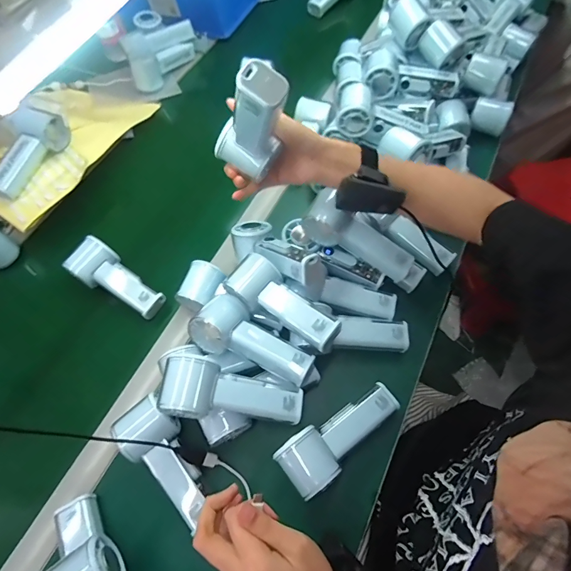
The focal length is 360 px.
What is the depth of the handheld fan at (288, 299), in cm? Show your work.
Opposite edges: (237, 268), (337, 335)
True span: about 14.5 cm
Apparent span = sqrt((337 - 237)^2 + (335 - 268)^2) = 120 px
Depth = focal length * true span / apparent span = 360 * 14.5 / 120 = 43.5 cm
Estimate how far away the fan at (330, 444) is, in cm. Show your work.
Opposite edges: (288, 477), (395, 398)
True span: about 15.3 cm
Apparent span = sqrt((395 - 288)^2 + (477 - 398)^2) = 133 px
Depth = focal length * true span / apparent span = 360 * 15.3 / 133 = 41.4 cm
